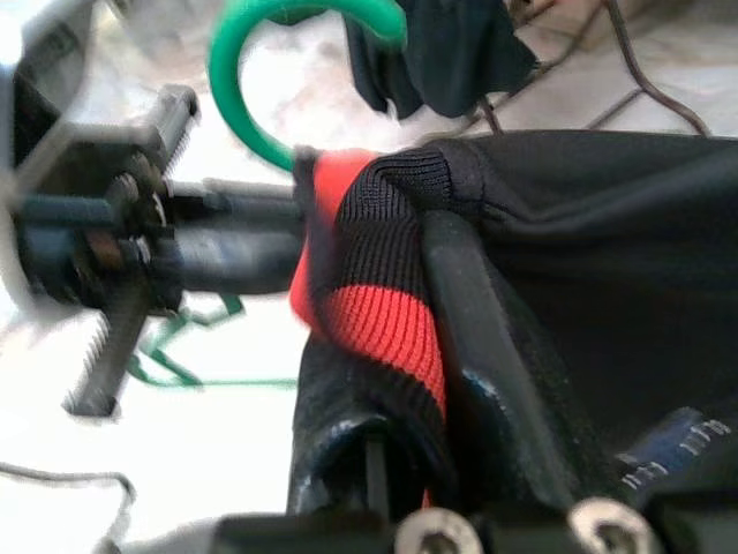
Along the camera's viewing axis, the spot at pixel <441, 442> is 0.076 m out.
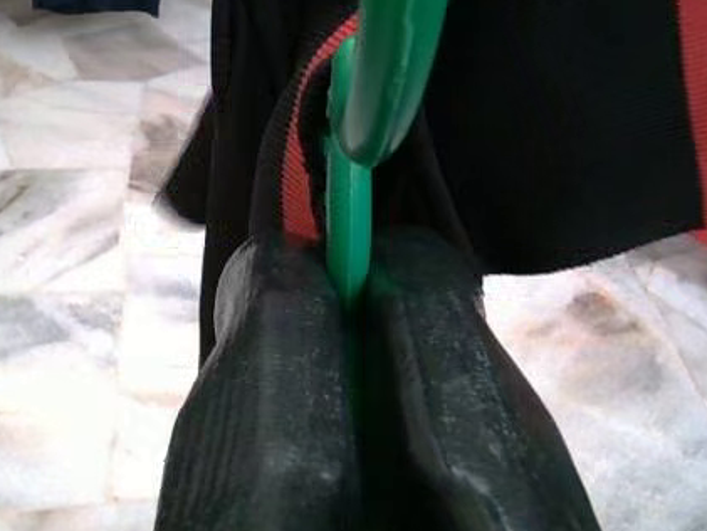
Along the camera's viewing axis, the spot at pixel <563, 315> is 1.218 m out.
